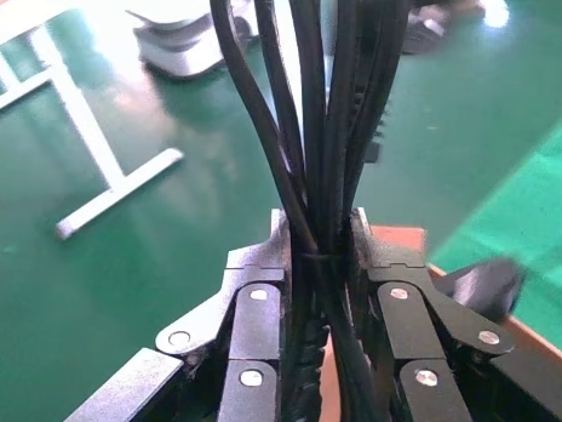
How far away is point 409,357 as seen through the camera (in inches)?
3.84

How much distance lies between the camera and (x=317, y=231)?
150mm

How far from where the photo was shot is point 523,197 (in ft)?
1.912

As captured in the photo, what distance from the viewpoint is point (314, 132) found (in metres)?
0.141

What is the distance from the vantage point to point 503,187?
1.955 ft

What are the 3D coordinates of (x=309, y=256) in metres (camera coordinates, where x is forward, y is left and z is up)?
(0.150, -0.008, -0.013)

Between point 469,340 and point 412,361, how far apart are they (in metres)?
0.015

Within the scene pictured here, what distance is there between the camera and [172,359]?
10.0 centimetres

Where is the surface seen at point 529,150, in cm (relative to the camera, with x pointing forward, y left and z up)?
(62.2, -29.6, 7.1)

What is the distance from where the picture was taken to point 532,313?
0.503 metres

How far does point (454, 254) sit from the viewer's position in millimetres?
556

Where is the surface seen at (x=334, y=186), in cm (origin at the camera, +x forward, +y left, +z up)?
(14.4, -1.5, 0.7)

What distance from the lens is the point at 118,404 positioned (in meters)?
0.090

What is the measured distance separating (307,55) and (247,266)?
0.055m
